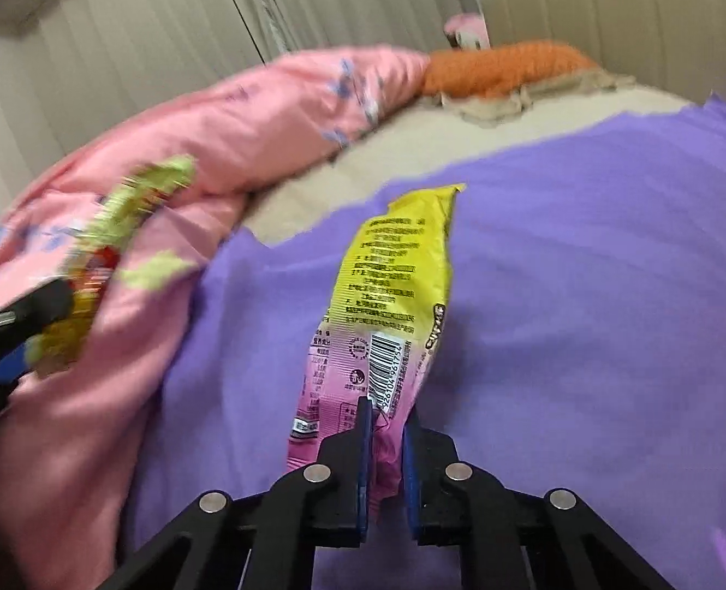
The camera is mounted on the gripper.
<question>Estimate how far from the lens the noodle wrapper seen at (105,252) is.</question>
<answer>The depth is 13 cm.</answer>
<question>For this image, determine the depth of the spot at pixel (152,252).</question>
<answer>I'd say 25 cm.</answer>
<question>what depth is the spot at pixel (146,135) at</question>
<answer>That's 32 cm.</answer>
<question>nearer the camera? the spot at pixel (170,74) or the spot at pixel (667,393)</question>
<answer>The spot at pixel (667,393) is closer.</answer>
